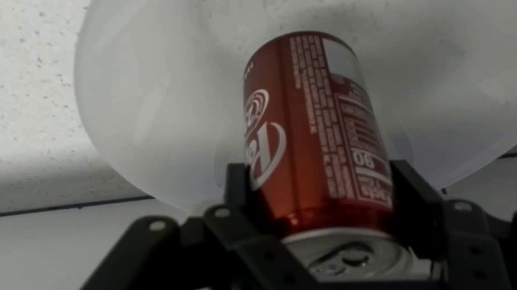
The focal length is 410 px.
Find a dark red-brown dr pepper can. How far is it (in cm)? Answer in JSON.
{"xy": [321, 185], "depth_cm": 13.4}
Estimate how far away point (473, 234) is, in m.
0.100
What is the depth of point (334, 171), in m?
0.137
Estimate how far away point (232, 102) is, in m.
0.263
